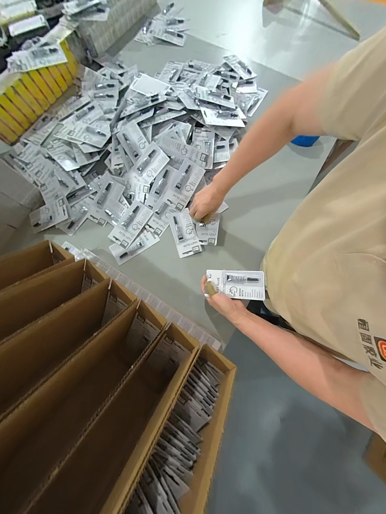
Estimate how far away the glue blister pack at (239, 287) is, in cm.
48.4
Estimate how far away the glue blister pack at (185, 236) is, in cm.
59.7
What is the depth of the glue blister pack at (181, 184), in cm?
58.7
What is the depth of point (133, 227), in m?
0.589
